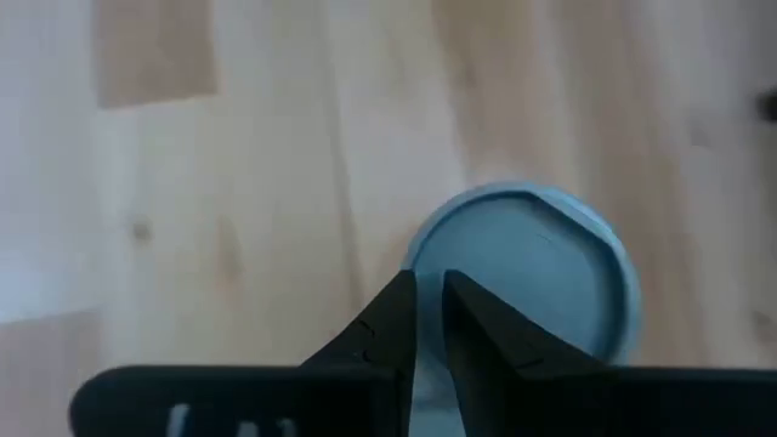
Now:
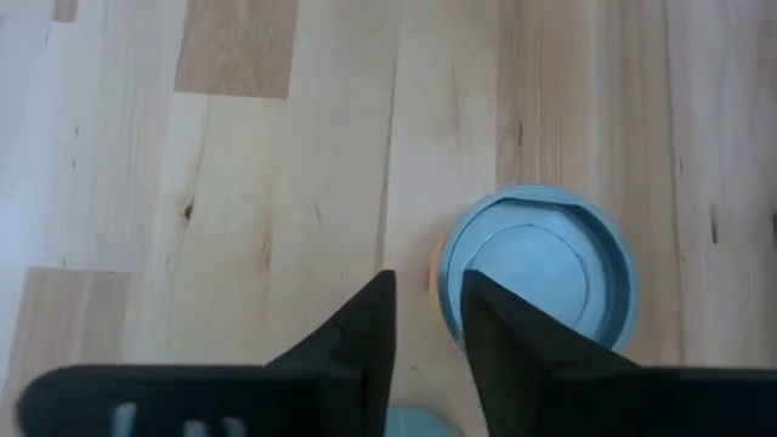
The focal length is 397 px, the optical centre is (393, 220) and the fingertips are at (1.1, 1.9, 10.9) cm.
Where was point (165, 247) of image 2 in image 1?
[127, 274]
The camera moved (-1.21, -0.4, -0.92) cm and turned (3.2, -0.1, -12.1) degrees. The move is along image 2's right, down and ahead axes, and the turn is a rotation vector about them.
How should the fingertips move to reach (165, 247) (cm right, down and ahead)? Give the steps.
Match in image 1: (127, 274)
Lens distortion: small
Corrected for the turn = (127, 274) rotated by (-3.2, 0.1, 12.1) degrees = (119, 239)
Disparity in x = 119 − 165 = -46 px
Pixels from centre = 119 − 393 = -274 px
Depth = (focal length × move right − pixels from centre × move ahead) / disparity = (397 × (-1.21) − (-274) × (-0.92)) / (-46) = (-480.37 − 252.08) / (-46) = -732.45 / (-46) = 15.9 cm
Right of the camera = (x − centre x) × depth / focal length = (165 − 393) × 15.9 / 397 = -9.1 cm
Down from the camera = (y − centre y) × depth / focal length = (247 − 220) × 15.9 / 397 = 1.1 cm
Offset = (right, down, depth) − fingertips = (-9.1, 1.1, 15.9) − (1.1, 1.9, 10.9) = (-10.2, -0.8, 5.0) cm
Between the fingers? no
